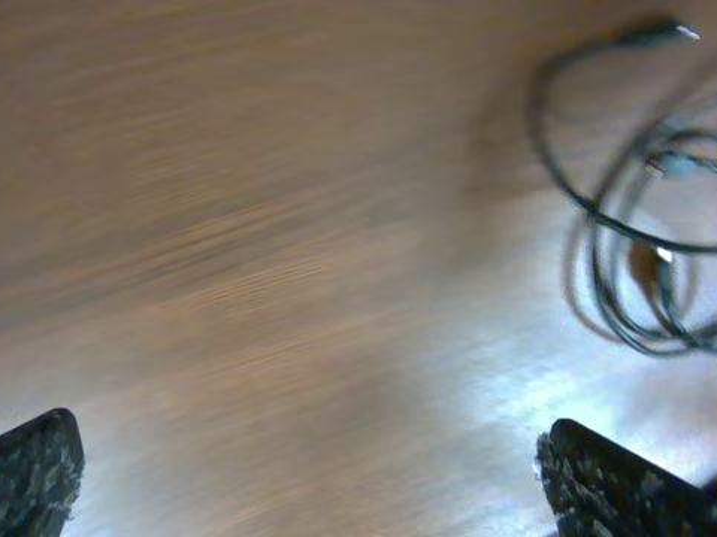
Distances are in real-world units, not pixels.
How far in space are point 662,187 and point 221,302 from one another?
32.0 centimetres

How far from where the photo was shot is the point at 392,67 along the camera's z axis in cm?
29.1

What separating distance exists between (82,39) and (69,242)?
10.9cm

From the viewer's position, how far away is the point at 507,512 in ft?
1.30

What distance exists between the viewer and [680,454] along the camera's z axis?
43.5cm

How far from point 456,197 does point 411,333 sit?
9.5cm

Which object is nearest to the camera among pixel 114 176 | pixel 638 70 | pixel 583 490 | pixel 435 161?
pixel 583 490

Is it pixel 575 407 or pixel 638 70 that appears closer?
pixel 638 70

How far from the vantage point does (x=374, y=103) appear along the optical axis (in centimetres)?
29.3

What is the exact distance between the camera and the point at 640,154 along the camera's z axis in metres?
0.35

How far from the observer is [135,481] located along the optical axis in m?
0.30

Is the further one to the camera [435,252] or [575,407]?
[575,407]

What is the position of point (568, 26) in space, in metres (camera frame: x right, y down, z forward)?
(0.132, -0.154, 0.316)

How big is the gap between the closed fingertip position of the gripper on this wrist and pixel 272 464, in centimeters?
25.8

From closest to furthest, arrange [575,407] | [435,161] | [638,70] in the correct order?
1. [435,161]
2. [638,70]
3. [575,407]

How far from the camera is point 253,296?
11.72 inches

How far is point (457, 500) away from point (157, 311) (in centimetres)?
26.7

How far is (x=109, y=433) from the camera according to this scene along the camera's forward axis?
0.954 feet

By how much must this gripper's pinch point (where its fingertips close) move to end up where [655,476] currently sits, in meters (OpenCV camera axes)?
(0.051, -0.004, -0.022)

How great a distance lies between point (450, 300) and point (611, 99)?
173mm

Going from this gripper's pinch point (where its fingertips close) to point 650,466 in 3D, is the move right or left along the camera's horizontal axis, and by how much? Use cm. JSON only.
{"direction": "right", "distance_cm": 5.3}

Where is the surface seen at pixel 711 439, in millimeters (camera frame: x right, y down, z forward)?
(305, 148, 440)

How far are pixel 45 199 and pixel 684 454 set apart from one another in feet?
1.73

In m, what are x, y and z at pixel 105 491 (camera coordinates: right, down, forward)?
(-0.163, 0.144, 0.298)

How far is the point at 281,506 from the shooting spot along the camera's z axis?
0.34m

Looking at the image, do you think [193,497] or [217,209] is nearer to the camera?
[217,209]

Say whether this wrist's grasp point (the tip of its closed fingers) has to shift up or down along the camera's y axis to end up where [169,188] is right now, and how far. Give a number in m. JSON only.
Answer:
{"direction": "up", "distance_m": 0.080}
